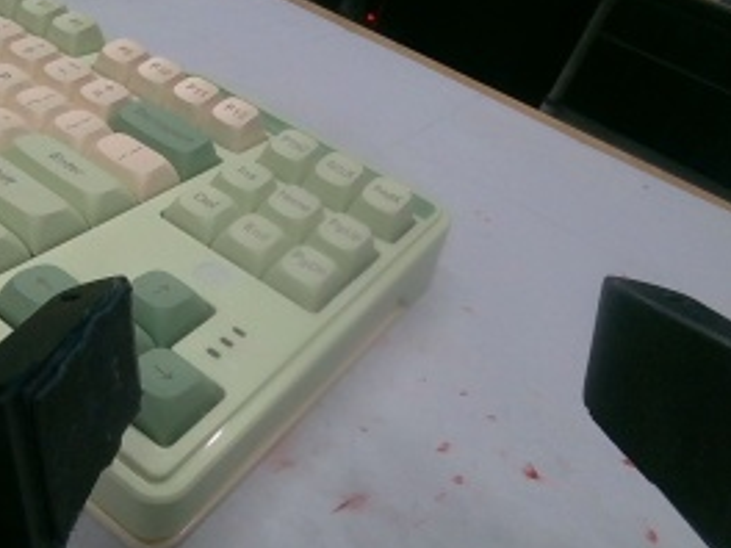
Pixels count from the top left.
Q: Say the depth of pixel column 308, row 145. Use cm. Leave out the unit.
A: 21.2
Q: From where this photo was taken, how far away is the arrow keys at column 173, row 336? Use cm. Leave out the unit.
A: 14.3
Q: What's the range from the camera to pixel column 192, row 530? Use cm. Leave out the unit.
A: 13.1
Q: What distance is pixel column 721, row 275 from the camera at? Use cm. Leave out the unit.
A: 34.5
Q: Estimate how far from the lens pixel column 106, row 1 is. Use cm. Leave out the unit.
A: 37.7
